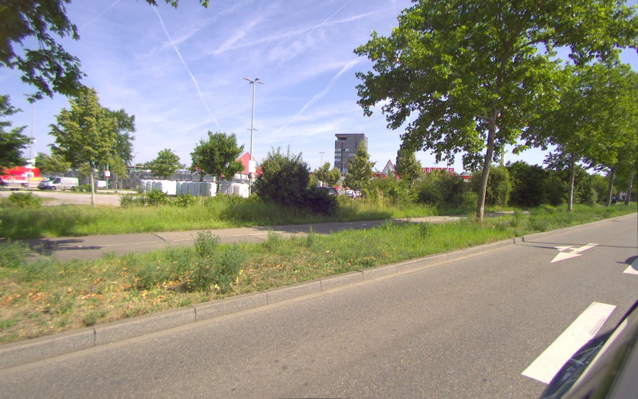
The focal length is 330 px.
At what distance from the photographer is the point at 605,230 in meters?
14.7

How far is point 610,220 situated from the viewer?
20541 mm

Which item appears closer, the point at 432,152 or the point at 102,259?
the point at 102,259

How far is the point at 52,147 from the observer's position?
17212 mm

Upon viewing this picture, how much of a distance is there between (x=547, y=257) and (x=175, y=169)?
201 feet

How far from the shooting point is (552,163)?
35825mm

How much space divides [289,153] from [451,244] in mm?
10887

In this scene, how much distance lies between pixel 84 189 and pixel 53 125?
92.8 ft

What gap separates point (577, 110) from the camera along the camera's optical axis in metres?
22.8

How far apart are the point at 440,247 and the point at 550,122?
20.0 metres

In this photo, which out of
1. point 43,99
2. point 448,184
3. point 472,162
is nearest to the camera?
point 43,99

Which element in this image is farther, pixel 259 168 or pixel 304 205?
pixel 304 205

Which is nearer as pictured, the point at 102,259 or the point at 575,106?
the point at 102,259

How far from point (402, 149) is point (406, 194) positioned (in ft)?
21.6

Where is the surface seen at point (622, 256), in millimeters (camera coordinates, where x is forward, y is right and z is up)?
(8346, 7798, -1478)

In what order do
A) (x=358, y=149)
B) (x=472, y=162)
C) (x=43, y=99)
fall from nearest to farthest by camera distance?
(x=43, y=99), (x=472, y=162), (x=358, y=149)

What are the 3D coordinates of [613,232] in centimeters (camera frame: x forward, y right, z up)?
(1401, 1268, -149)

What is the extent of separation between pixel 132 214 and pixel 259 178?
7.16m

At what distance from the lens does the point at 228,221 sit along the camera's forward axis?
13390 mm

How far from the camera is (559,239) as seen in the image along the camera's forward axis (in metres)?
11.6

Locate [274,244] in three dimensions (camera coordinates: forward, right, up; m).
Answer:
(8.14, -0.99, -1.17)

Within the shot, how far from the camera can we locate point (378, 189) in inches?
938

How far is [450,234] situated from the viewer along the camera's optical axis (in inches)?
389
